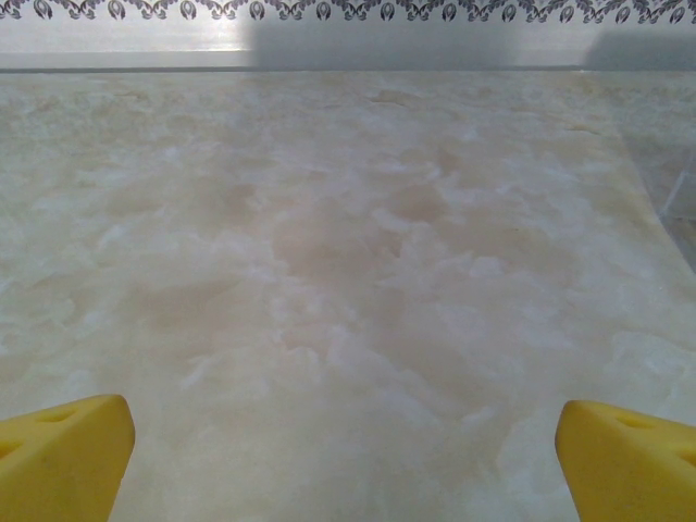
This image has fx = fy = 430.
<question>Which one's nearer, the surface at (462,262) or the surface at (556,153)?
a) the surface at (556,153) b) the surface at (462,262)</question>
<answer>b)</answer>
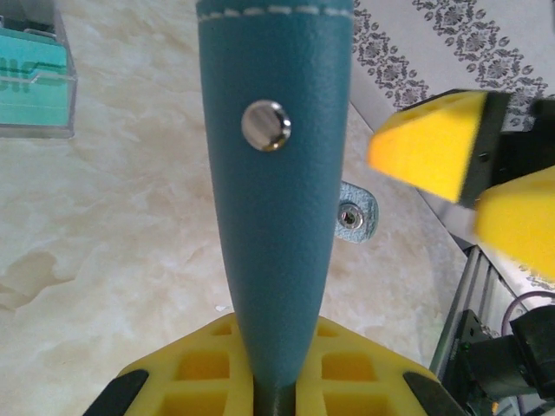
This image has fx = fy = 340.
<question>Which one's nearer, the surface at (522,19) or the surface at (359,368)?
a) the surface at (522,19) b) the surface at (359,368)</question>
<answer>b)</answer>
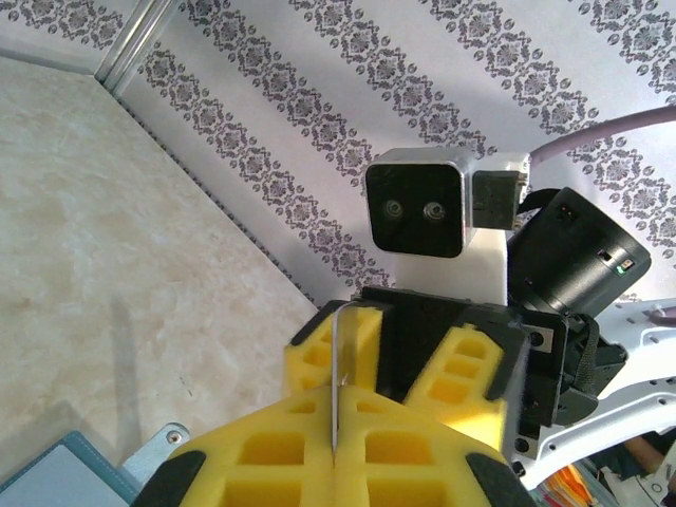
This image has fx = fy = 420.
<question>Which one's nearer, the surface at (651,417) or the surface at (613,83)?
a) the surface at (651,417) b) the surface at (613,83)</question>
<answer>a)</answer>
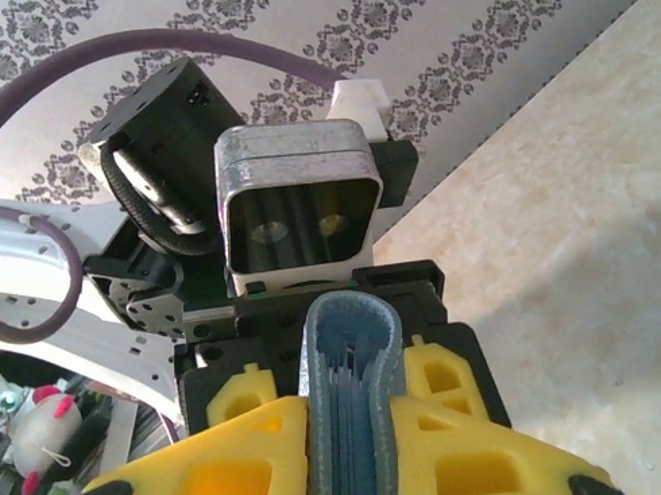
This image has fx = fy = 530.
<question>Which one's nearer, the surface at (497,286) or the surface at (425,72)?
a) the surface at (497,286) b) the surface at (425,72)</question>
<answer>a)</answer>
